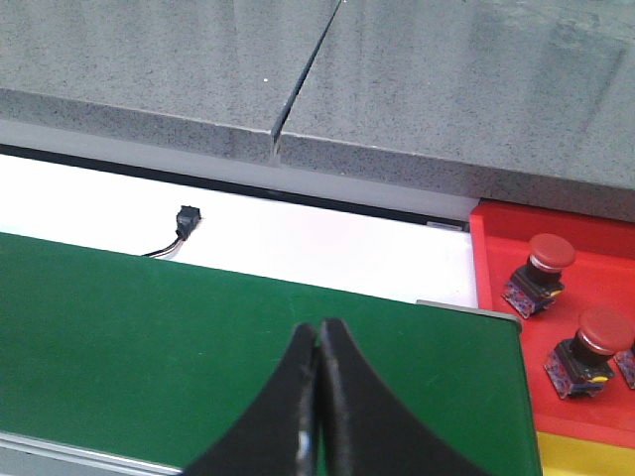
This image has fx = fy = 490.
What is the remaining forward travel for the fingers to reach the red cap at (607, 332), in mm?
around 208 mm
side-to-side offset of the long green conveyor belt from fingertips
I need it in mm.
123 mm left
What depth would a depth sensor at the camera report for the long green conveyor belt, in mm?
around 323 mm
